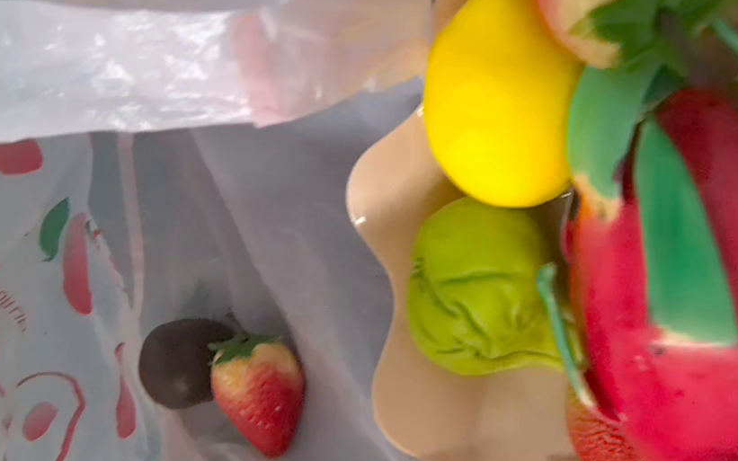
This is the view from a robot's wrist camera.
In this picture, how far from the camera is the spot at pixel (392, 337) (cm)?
The camera is 28.4 cm from the spot at pixel (392, 337).

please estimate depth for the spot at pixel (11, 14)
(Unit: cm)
I'd say 17.8 cm.

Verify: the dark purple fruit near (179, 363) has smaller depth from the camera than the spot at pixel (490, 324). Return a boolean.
false

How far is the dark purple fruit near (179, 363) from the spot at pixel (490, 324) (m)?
0.268 m or so.

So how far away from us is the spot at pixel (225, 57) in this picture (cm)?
Roughly 16.1 cm from the viewpoint.

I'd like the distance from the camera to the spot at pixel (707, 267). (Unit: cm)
That's 14.3 cm.

